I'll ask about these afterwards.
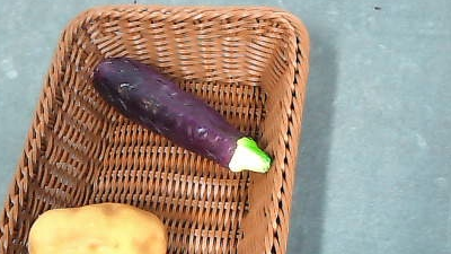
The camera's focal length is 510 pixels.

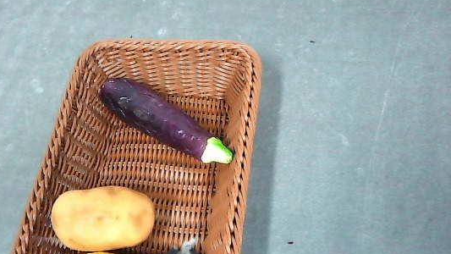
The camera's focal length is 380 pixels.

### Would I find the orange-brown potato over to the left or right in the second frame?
left

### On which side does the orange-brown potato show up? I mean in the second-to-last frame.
left

